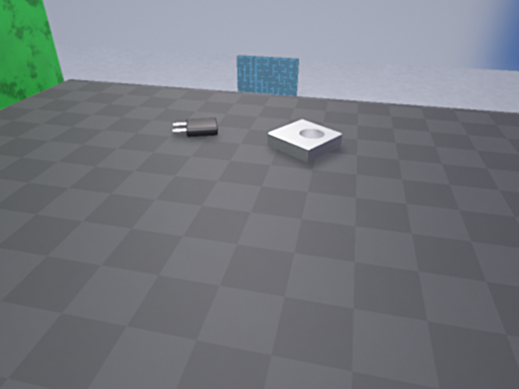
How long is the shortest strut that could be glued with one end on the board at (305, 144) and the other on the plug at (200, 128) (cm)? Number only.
7.3
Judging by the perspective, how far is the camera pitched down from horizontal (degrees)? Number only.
32
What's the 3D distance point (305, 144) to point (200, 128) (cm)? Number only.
14.9
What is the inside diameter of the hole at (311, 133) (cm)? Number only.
3.4
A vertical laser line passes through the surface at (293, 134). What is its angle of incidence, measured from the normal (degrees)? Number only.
1
